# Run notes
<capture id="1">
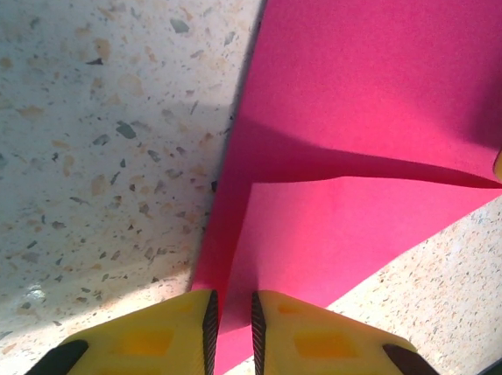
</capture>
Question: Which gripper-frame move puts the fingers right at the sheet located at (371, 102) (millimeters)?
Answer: right: 42, up: 46 and forward: 38

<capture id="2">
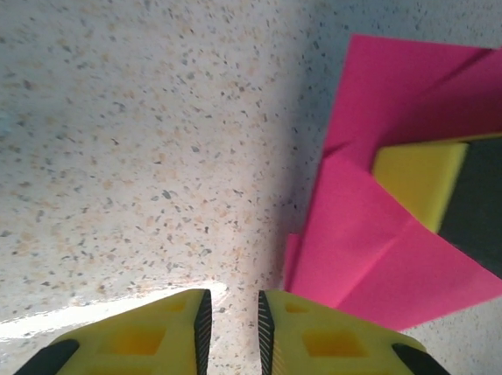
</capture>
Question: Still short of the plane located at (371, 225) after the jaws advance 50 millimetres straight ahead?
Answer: yep

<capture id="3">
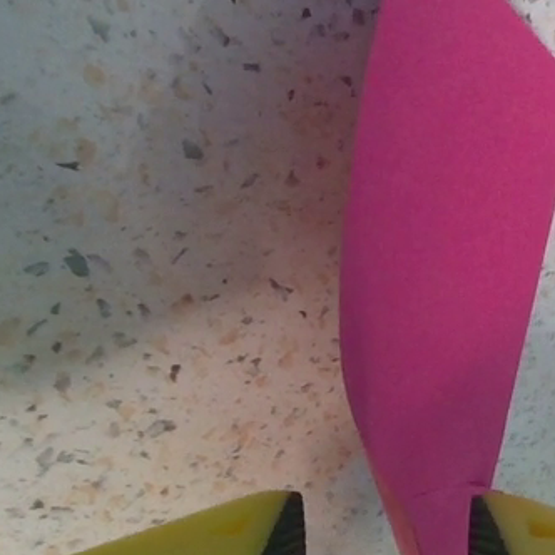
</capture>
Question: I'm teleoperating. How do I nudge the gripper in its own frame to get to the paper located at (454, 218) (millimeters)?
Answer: right: 15, up: 16 and forward: 77

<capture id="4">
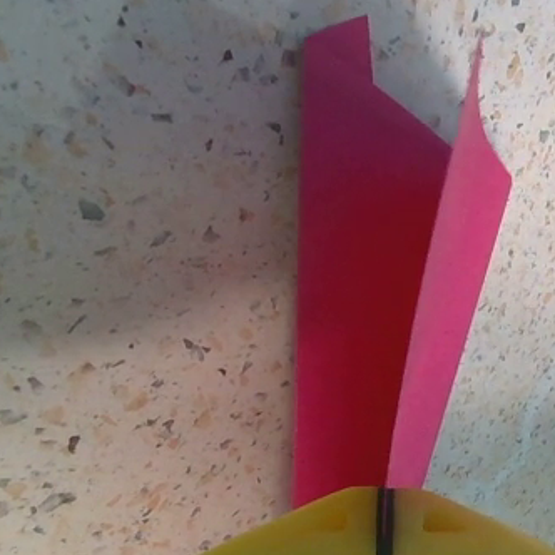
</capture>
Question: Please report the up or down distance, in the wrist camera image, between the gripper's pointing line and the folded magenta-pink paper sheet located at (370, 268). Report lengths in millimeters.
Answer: up: 14

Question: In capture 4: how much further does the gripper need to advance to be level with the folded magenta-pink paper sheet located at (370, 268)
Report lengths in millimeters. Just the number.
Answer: 55

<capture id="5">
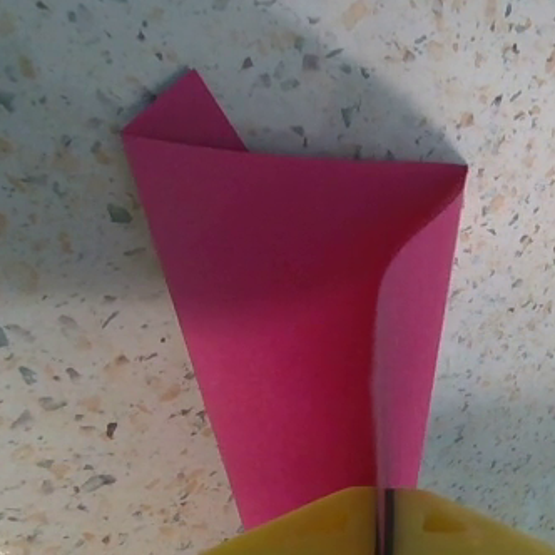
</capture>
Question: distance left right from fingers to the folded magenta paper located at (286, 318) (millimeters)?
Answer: left: 20

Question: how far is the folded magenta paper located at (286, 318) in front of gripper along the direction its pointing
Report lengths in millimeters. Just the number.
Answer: 41

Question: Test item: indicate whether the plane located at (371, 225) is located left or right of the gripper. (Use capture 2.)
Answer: right

